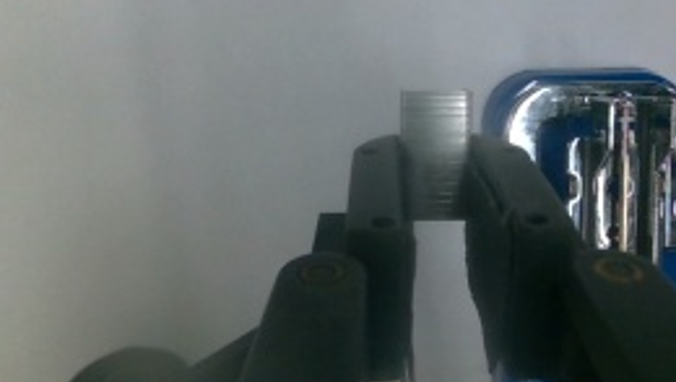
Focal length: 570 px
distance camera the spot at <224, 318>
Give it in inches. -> 7.1
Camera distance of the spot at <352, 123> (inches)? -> 6.6
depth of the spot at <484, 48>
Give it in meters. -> 0.160
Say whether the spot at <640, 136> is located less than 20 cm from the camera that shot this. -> yes
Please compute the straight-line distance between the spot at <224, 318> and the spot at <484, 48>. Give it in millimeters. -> 113
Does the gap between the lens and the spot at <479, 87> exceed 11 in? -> no
